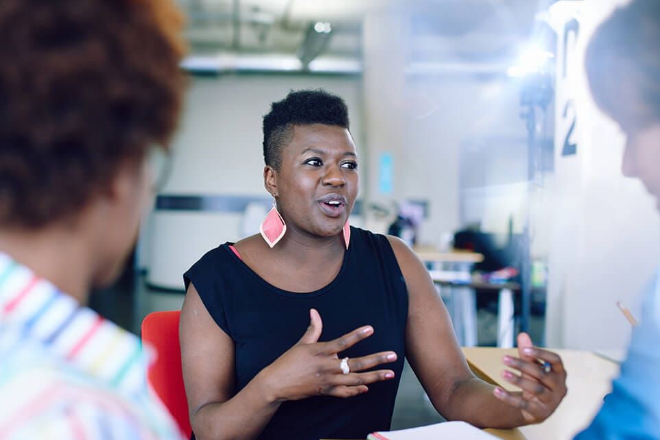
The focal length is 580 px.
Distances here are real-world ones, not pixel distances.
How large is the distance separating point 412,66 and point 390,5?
1288 mm

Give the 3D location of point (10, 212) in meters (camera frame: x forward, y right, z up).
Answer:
(0.51, -0.28, 0.01)

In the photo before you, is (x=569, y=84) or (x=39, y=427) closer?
(x=39, y=427)

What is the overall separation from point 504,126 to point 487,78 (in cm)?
74

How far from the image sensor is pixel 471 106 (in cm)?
853

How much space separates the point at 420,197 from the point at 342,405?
7249 mm

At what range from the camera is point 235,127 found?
7776mm

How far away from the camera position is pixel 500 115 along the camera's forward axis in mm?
8416

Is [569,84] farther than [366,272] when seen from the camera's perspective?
Yes

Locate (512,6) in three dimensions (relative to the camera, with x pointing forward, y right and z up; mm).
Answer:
(6177, 1933, 2262)

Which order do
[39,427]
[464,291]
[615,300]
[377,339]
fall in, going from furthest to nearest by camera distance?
[464,291], [615,300], [377,339], [39,427]

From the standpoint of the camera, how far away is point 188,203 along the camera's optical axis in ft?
25.9

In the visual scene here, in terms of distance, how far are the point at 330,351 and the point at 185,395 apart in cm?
50

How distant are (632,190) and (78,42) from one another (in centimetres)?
291

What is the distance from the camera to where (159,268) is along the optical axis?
8.08 metres

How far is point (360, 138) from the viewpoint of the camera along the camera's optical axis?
7401mm

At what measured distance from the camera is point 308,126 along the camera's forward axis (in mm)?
1452

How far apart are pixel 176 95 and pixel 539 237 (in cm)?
433

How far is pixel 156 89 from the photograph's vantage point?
54 centimetres

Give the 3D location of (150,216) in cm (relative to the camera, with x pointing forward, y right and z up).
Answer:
(824, -252, 4)

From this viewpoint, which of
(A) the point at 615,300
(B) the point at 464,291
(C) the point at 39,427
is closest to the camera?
(C) the point at 39,427

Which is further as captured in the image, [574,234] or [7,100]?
[574,234]

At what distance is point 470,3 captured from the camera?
6232mm
